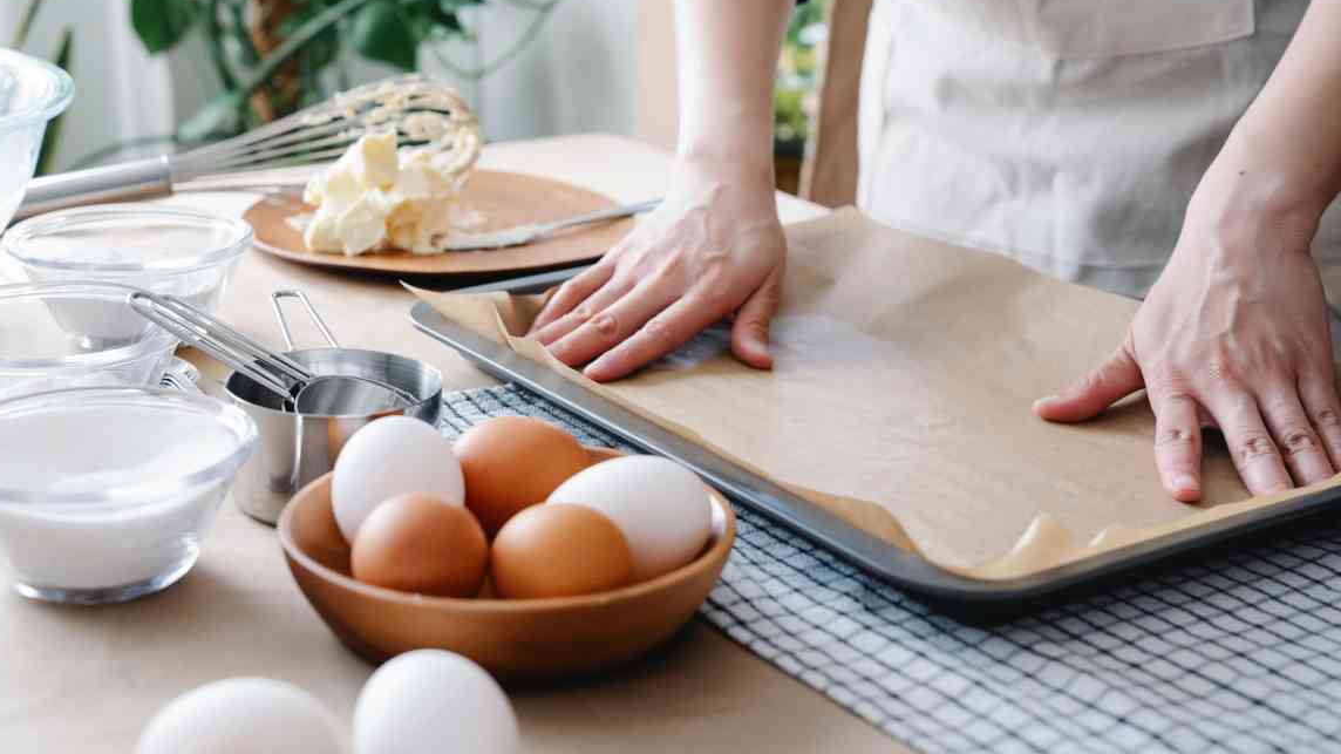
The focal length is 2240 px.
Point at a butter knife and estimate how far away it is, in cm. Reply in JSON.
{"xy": [538, 229], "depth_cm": 122.5}
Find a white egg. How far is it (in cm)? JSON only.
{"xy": [243, 721], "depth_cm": 62.4}
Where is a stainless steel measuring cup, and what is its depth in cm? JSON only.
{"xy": [322, 434], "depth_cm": 80.2}
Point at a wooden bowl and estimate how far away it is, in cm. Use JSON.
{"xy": [490, 618], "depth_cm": 68.5}
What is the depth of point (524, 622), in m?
0.687
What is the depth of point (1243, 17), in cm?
114.6
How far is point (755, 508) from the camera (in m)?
0.817
